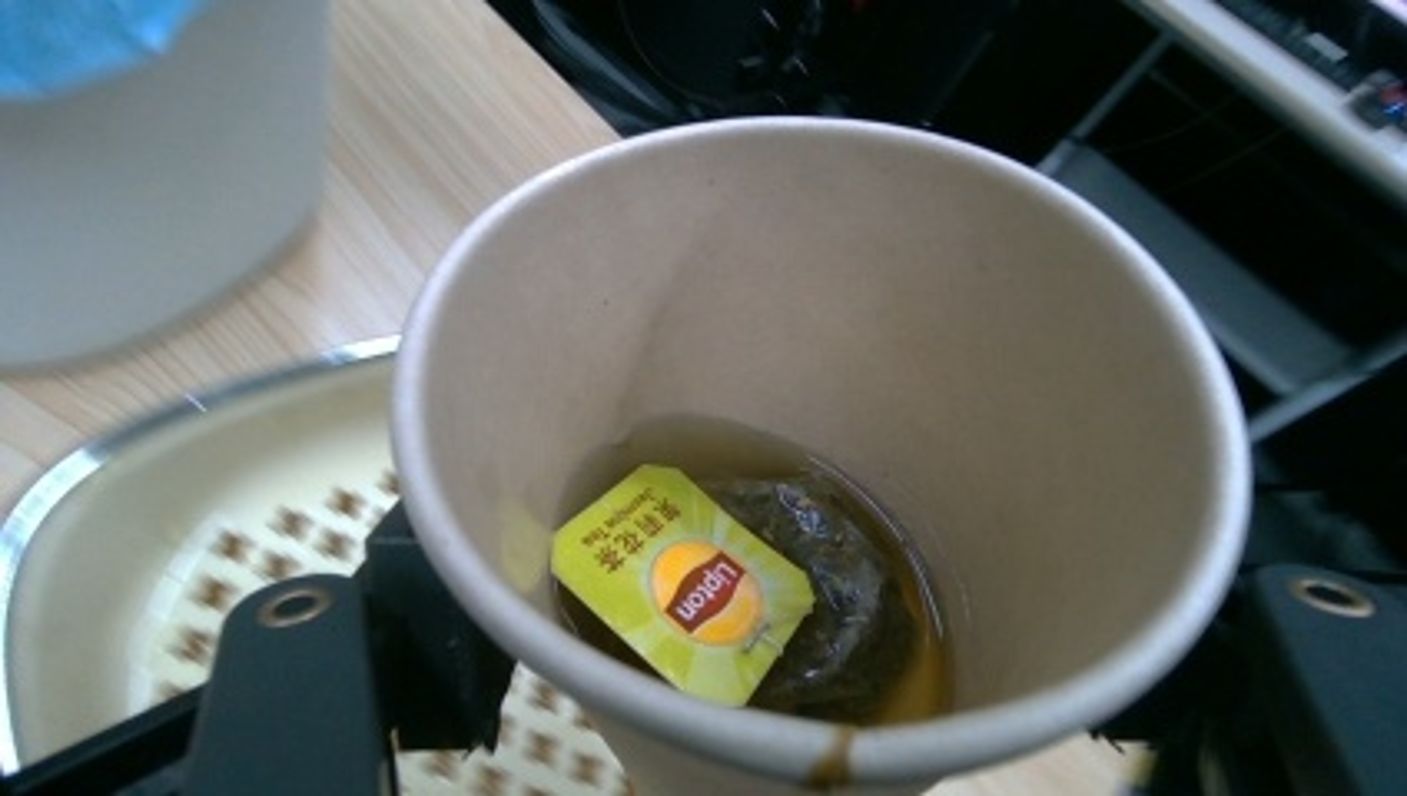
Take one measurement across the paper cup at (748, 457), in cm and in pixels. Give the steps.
True size: about 7.1 cm
Edges: (396, 457), (1246, 457)
Size in pixels = 1246 - 396 = 850 px
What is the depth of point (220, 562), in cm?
15.6
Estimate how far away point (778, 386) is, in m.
0.125
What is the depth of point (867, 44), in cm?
191.7
